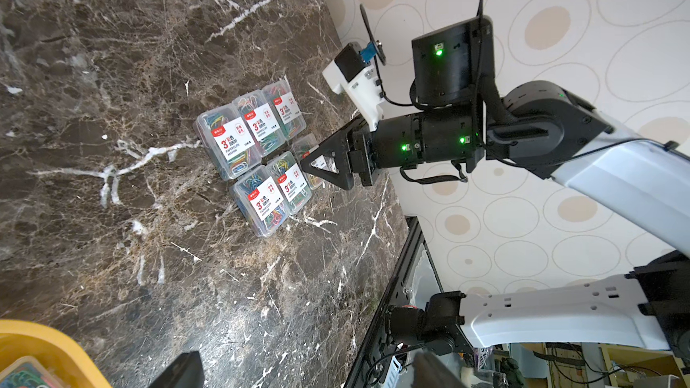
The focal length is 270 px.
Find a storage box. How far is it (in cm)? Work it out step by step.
Position in the image: (223, 132)
Edge pixels: (207, 152), (248, 129)
Apparent size = sqrt((248 - 207)^2 + (152 - 129)^2) = 47 px
Actual size ≈ 5.4 cm
Distance from the camera = focal length * actual size / apparent size = 270 * 5.4 / 47 = 31.0 cm
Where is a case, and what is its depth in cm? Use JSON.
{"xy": [276, 91], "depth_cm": 35.9}
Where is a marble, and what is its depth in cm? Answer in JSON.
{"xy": [91, 235], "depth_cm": 21.1}
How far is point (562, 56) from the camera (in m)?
0.462
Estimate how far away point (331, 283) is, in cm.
42.5
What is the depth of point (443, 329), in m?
0.429
